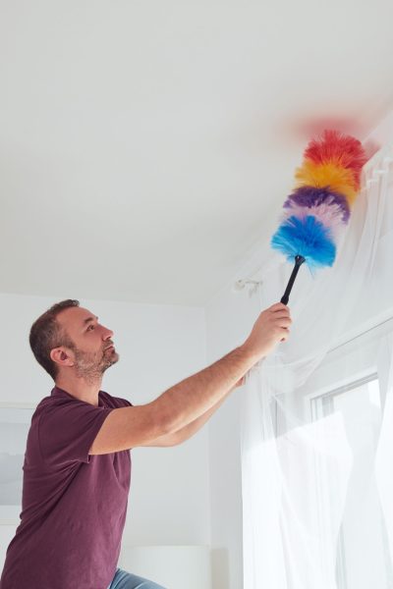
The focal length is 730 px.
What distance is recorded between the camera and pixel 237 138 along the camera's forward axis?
2314 mm

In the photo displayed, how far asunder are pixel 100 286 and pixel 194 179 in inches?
43.4

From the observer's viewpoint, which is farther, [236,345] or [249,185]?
[236,345]

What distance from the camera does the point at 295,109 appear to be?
216 centimetres

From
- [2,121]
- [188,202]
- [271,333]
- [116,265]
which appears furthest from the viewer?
[116,265]

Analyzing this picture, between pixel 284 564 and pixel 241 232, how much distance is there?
1.29 meters

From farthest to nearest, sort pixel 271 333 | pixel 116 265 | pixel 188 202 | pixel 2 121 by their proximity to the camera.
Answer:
pixel 116 265, pixel 188 202, pixel 2 121, pixel 271 333

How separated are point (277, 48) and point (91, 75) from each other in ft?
1.69

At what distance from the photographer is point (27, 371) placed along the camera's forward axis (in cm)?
345

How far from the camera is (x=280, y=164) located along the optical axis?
2.47 metres

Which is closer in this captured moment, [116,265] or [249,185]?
[249,185]

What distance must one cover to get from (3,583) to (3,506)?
48.7 inches

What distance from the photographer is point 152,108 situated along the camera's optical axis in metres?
2.16

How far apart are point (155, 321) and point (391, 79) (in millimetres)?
1997

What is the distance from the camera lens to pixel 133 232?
2924 mm

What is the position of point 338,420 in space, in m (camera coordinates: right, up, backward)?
(0.41, -0.37, -2.12)

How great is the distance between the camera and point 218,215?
2.80m

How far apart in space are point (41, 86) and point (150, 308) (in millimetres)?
1822

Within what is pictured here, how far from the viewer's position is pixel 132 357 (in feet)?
11.9

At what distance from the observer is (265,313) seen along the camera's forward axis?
6.31 feet

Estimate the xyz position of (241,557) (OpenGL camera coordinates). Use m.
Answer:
(0.18, -1.09, -3.00)

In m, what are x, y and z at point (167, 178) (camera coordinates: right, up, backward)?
(-0.10, 0.41, -2.53)

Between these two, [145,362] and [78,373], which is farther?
[145,362]
